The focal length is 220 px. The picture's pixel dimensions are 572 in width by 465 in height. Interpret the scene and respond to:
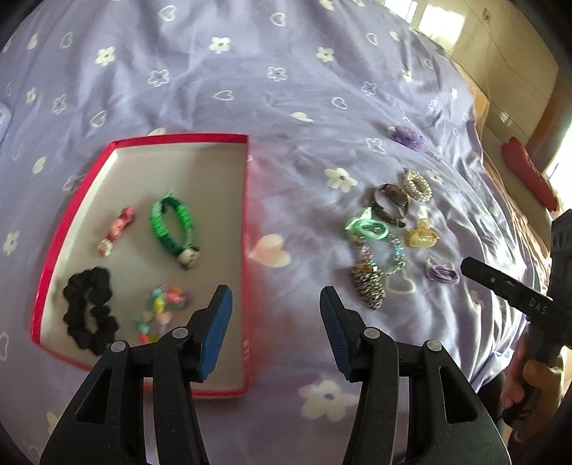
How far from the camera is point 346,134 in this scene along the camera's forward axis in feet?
1.124

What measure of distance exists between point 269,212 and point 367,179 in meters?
0.156

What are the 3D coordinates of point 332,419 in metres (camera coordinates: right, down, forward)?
(0.037, 0.122, 0.105)

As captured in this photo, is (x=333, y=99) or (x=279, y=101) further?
(x=333, y=99)

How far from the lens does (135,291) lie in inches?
6.45

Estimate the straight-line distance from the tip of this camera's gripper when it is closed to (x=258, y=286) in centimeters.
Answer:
5.7

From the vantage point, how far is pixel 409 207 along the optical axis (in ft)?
0.909

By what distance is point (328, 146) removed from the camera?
310 mm

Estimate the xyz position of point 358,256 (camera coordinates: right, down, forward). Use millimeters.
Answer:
(86, 22, 220)

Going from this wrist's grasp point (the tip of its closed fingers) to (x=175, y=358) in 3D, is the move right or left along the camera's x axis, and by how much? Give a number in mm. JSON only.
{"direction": "left", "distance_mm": 34}

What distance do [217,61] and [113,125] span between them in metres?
0.237

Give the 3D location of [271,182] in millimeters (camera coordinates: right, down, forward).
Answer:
(-6, -64, 261)

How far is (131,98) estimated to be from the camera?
11.08 inches

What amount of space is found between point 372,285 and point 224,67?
0.460m

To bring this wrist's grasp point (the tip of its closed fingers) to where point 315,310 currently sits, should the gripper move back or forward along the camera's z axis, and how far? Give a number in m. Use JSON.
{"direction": "forward", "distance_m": 0.047}

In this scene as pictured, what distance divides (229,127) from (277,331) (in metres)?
0.290

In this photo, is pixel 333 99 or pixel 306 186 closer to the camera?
pixel 306 186

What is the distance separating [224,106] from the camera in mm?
319

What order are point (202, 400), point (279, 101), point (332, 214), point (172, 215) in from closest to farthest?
point (202, 400)
point (172, 215)
point (332, 214)
point (279, 101)

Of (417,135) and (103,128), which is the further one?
(417,135)

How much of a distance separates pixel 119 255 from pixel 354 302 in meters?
0.232

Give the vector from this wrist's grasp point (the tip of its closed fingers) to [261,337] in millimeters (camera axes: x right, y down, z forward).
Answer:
(-11, 44, 29)

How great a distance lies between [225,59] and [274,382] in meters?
0.516

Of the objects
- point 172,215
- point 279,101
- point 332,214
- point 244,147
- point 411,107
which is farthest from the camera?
point 411,107

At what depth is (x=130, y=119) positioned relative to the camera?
0.919 ft

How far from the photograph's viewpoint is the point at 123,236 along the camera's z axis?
191mm

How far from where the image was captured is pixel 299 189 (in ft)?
0.852
